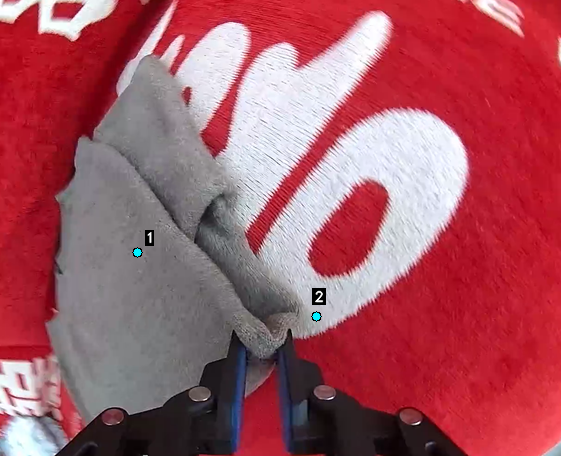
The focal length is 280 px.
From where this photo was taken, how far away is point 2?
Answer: 13.2 cm or so.
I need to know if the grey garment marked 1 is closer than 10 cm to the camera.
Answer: no
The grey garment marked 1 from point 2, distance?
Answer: Straight line: 12.4 cm.
